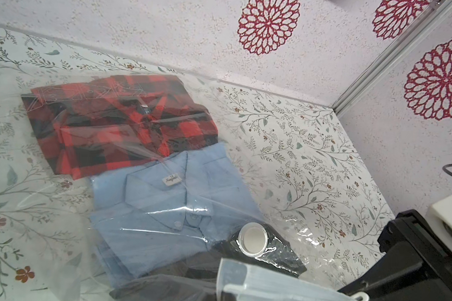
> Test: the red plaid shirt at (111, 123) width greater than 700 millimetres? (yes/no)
No
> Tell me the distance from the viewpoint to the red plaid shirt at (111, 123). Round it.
43 centimetres
